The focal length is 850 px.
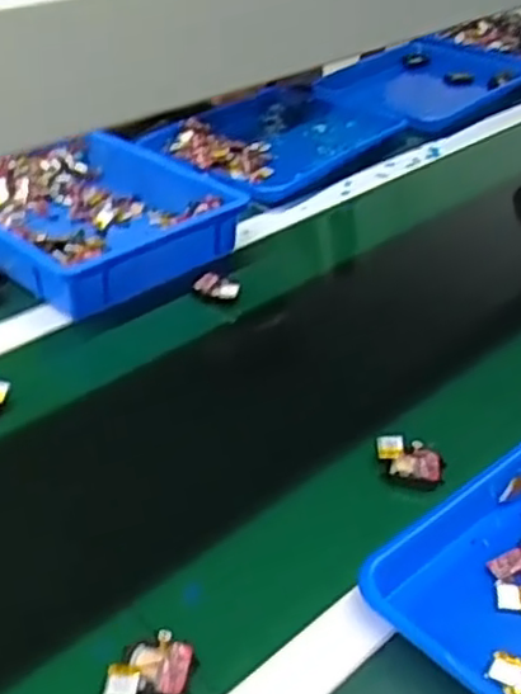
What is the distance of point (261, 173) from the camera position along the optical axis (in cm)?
109.6

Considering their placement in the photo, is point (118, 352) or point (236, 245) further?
point (236, 245)

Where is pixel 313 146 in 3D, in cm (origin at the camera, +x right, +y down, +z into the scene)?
(7.2, -27.4, 118.3)

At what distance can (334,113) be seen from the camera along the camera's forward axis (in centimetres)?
128.1

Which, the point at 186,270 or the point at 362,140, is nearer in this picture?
the point at 186,270

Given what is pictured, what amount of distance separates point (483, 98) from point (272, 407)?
1.913 ft

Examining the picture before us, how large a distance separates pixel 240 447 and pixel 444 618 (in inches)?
32.44

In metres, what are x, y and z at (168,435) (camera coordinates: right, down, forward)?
(-0.147, 0.142, 1.344)

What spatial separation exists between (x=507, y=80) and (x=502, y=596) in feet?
3.46

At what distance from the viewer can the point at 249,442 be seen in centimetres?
135.1

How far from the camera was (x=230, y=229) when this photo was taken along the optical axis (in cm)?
91.2

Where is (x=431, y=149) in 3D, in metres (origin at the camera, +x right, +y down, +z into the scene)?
(0.238, -0.275, 1.202)

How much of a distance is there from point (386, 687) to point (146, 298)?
18.53 inches

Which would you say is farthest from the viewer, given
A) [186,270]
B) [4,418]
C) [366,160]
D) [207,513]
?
[207,513]

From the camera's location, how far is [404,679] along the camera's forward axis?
1.631ft

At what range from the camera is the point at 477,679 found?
489mm

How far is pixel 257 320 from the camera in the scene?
1392mm

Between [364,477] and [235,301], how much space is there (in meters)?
0.27

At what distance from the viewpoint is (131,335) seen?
817 mm

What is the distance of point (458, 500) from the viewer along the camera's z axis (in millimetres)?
606

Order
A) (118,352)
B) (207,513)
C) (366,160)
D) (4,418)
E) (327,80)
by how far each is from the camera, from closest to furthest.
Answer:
1. (4,418)
2. (118,352)
3. (366,160)
4. (207,513)
5. (327,80)

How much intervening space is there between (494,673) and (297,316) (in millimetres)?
972
